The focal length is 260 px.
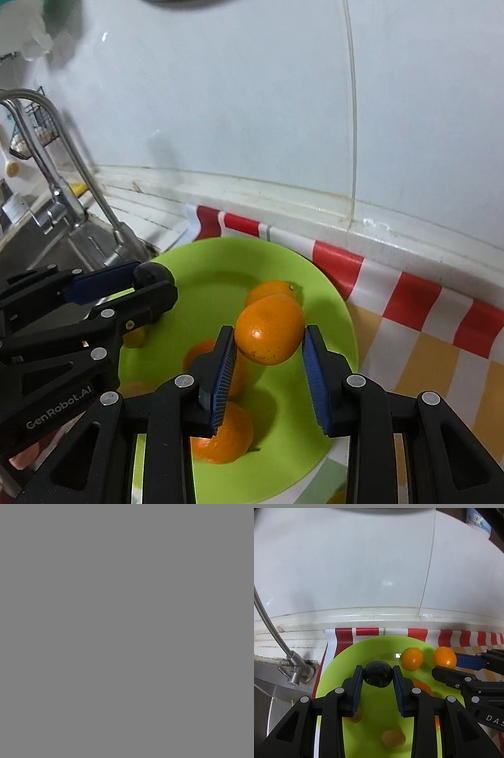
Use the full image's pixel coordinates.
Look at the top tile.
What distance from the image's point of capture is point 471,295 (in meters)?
0.134

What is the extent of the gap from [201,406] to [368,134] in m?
0.163

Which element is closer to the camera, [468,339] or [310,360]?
[310,360]

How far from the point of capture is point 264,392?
0.483ft

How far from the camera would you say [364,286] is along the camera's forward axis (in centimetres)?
18.3

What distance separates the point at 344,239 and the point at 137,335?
17.8 cm

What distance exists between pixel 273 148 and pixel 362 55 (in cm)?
10.0

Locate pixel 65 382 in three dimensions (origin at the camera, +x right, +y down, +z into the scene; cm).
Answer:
(-6.8, 4.5, 6.5)

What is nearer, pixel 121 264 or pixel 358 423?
pixel 358 423

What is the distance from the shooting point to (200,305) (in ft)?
0.678

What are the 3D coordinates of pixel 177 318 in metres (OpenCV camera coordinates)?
(-0.062, 0.055, 0.202)

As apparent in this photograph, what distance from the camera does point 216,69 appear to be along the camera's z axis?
0.158 m

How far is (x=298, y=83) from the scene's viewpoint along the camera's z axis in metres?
0.136

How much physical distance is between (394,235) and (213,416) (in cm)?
16.5

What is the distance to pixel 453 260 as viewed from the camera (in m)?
0.138

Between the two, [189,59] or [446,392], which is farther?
[189,59]

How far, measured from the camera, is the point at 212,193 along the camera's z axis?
255 mm
